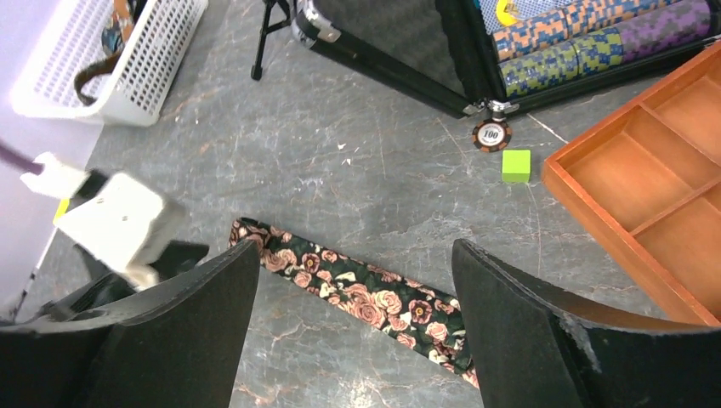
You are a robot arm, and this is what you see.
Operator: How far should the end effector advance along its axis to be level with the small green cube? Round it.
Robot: around 0.18 m
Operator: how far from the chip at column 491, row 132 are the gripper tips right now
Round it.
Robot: around 0.30 m
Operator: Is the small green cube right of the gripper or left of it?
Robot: right
